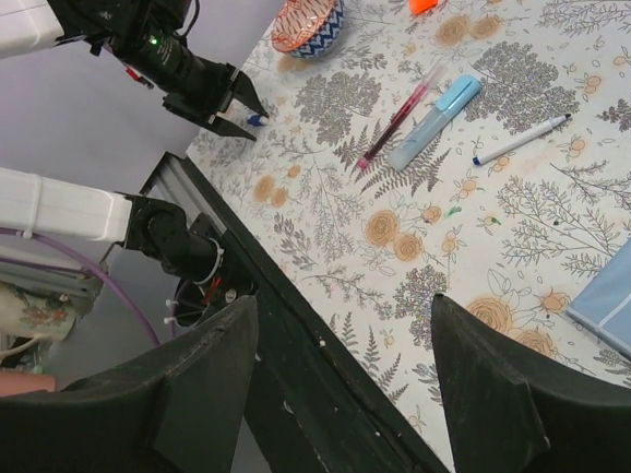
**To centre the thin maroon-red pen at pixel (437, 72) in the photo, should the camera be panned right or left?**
right

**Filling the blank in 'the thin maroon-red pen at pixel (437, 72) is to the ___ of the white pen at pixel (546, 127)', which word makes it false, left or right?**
right

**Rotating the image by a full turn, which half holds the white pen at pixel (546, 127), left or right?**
right

